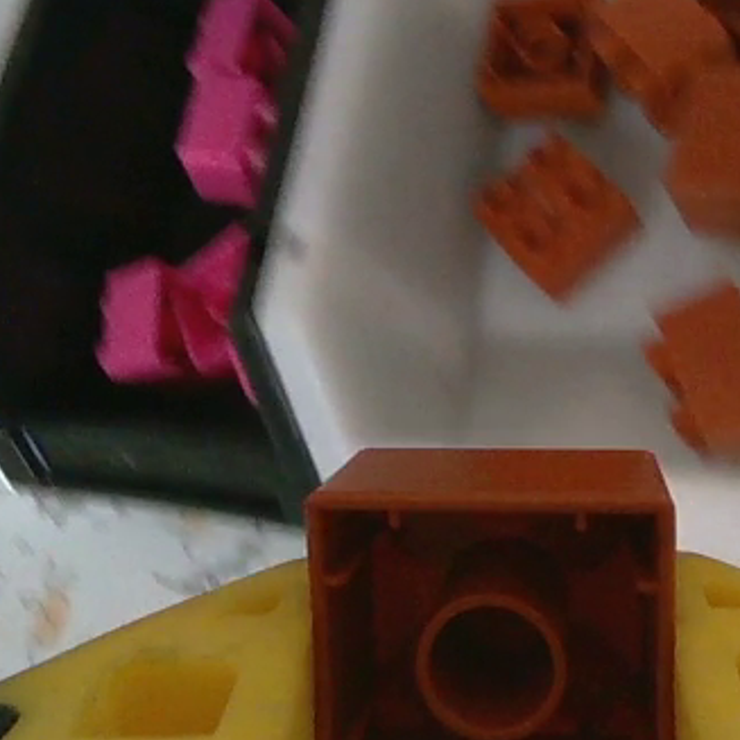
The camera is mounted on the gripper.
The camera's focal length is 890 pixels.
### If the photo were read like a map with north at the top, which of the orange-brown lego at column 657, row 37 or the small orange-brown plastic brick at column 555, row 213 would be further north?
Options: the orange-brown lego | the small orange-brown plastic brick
the orange-brown lego

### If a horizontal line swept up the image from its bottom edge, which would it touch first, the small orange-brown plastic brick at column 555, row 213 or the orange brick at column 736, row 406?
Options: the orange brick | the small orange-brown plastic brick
the orange brick

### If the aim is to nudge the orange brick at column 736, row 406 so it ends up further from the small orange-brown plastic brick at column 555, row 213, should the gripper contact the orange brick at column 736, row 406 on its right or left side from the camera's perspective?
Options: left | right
left

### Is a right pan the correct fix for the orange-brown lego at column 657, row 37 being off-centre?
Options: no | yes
yes

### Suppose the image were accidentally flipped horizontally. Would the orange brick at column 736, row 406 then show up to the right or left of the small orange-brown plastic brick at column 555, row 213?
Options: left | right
left

